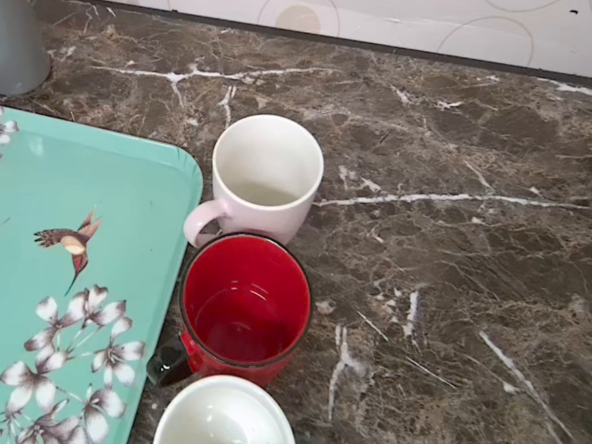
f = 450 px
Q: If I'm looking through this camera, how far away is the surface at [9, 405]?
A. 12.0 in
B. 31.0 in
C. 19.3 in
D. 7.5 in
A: A
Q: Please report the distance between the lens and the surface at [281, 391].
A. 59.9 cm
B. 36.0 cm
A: B
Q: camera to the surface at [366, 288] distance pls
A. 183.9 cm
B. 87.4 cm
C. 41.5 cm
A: C
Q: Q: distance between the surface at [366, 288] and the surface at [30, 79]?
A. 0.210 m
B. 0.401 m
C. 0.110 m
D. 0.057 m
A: B
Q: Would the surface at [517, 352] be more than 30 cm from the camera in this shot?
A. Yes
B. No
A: A
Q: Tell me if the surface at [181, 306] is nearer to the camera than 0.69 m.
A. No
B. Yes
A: B
